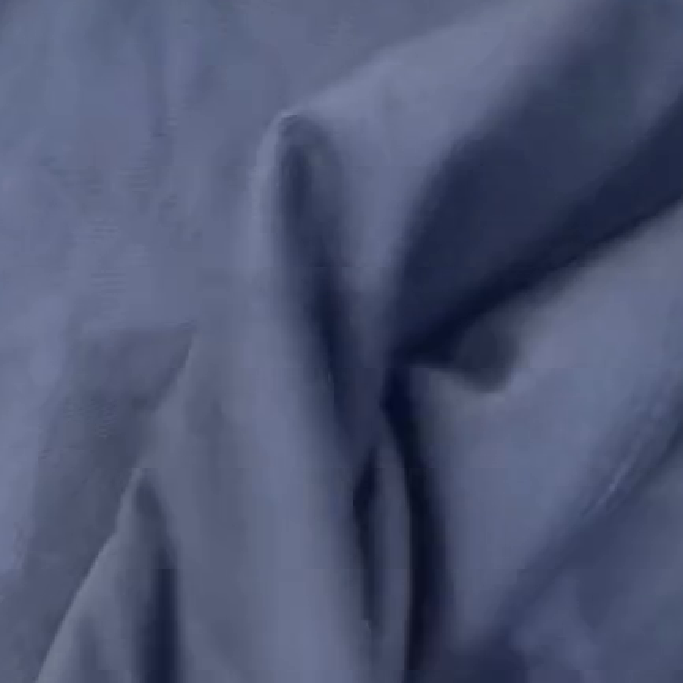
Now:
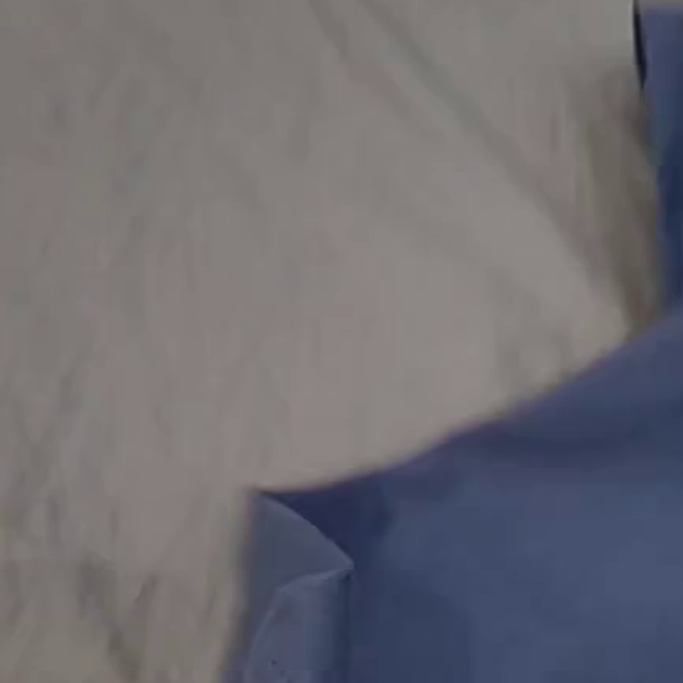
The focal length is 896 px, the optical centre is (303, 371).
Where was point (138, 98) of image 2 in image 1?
out of view
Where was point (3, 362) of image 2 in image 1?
out of view
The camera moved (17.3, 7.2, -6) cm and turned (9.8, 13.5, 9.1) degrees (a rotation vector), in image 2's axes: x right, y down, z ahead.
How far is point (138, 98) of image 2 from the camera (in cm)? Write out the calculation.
Match in image 1: out of view, so can't triangulate
Estimated depth ≈ 25.0 cm
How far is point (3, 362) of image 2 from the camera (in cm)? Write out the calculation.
Match in image 1: out of view, so can't triangulate
Estimated depth ≈ 20.1 cm
